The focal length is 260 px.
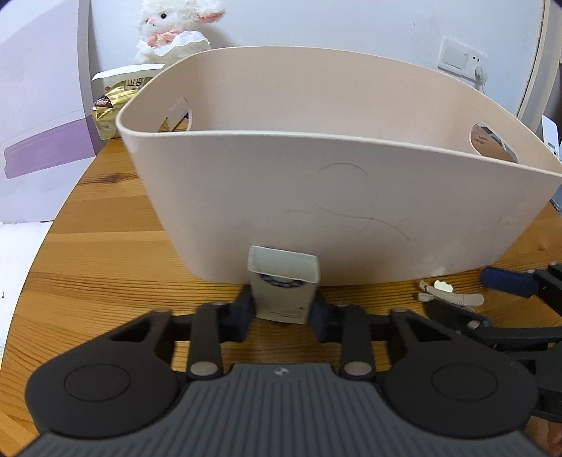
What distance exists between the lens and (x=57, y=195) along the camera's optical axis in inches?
19.29

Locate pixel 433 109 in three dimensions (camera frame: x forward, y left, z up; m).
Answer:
(0.252, -0.181, 0.142)

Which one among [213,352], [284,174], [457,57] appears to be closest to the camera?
[213,352]

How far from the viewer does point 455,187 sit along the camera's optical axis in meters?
0.09

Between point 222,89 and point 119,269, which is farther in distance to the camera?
point 222,89

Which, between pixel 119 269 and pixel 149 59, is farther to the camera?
pixel 149 59

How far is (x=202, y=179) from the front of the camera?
3.88 inches

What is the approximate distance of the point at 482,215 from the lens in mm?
108

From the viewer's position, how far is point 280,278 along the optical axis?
0.12 m

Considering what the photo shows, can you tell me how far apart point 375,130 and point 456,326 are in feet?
0.76

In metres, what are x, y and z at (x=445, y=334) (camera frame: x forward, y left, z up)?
(0.070, -0.055, -0.036)

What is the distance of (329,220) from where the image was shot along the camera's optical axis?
11.4cm

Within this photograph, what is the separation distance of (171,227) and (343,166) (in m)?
0.09

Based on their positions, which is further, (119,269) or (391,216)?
(119,269)

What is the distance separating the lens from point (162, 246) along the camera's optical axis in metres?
0.20

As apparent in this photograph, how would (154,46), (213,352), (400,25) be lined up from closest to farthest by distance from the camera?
(213,352)
(154,46)
(400,25)

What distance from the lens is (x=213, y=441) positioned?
36mm

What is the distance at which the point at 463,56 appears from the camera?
1.421ft

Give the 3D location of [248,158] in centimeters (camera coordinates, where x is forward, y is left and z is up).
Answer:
(9.0, 1.2, 2.5)

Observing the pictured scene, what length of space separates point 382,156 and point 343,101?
207mm

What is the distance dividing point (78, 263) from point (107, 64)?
0.50 meters

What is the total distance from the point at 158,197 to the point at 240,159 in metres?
0.05

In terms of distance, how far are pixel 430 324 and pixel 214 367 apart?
0.07 meters
